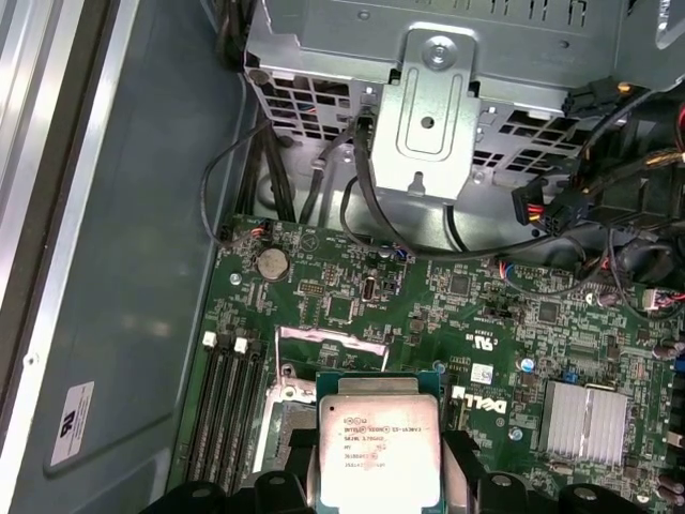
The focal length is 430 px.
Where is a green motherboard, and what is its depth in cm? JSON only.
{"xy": [451, 318], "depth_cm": 27.3}
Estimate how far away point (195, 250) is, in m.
0.26
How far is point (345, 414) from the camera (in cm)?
15.1
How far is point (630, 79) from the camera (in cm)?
18.8
